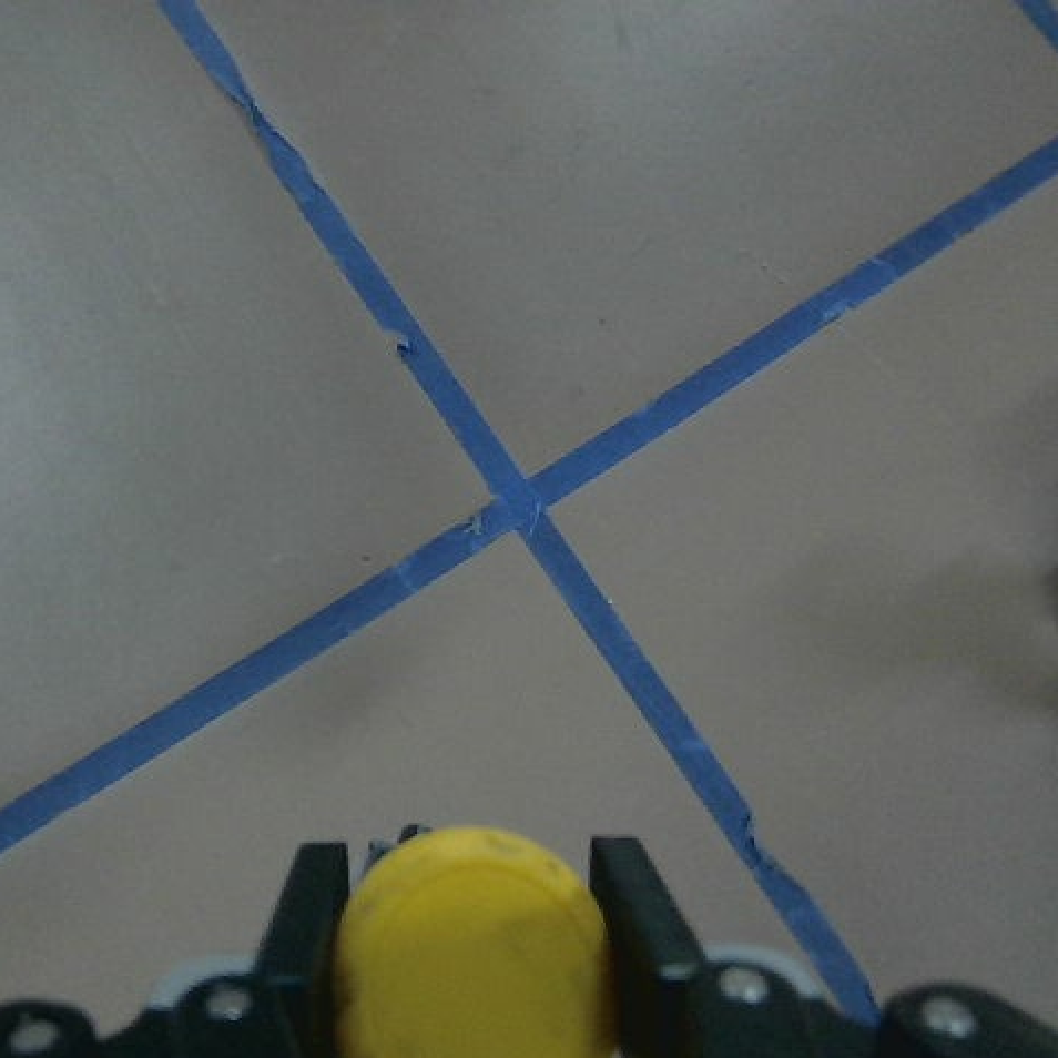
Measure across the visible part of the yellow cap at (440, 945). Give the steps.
Physical size: about 3.5 cm
Edge pixels: (338, 945), (606, 945)
Size in the image = 606 - 338 = 268 px
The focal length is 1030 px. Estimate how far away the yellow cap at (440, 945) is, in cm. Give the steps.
Depth = focal length * physical size / size in the image = 1030 * 3.5 / 268 = 13.5 cm
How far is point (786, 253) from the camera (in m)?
0.31
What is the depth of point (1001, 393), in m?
0.31
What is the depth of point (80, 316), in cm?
30.2
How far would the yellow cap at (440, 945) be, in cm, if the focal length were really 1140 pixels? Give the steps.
Depth = focal length * physical size / size in the image = 1140 * 3.5 / 268 = 14.9 cm
